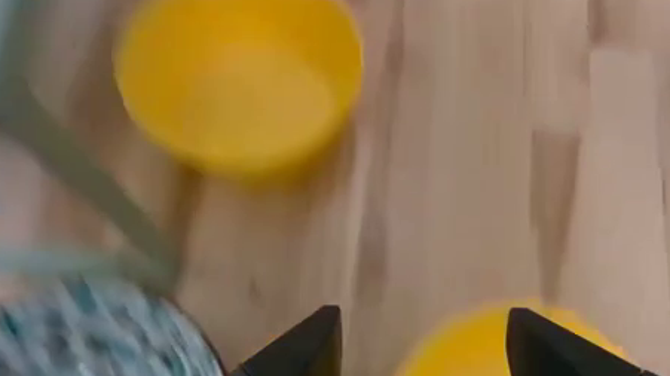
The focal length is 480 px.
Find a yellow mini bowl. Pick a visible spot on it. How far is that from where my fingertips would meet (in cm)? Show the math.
Where the fingertips would meet: at (433, 334), depth ~ 11.0 cm
Yellow mini bowl: at (238, 58), depth ~ 28.4 cm
Forward = object depth - fingertip depth = 28.4 - 11.0 = 17.4 cm
Right of the fingertips ~ -9.9 cm
Down from the fingertips ~ -13.2 cm
Straight-line distance = sqrt(forward**2 + right**2 + down**2) = sqrt(17.4**2 + (-9.9)**2 + (-13.2)**2) = 24.0 cm
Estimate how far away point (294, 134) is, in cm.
27.2
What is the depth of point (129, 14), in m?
0.292
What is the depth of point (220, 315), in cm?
24.5
